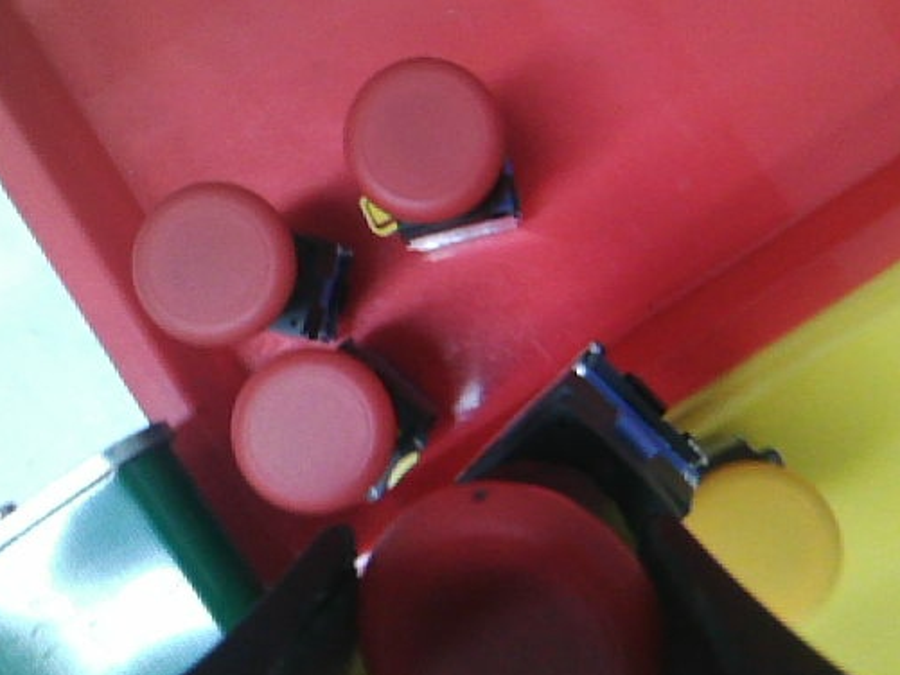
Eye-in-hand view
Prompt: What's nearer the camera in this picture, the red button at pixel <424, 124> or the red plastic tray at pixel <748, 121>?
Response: The red button is the nearer one.

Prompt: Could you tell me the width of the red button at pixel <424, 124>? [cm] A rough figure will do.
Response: Around 4 centimeters, I'd say.

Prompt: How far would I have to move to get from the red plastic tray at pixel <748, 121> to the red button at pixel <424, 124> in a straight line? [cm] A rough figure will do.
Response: Looks like 12 centimeters.

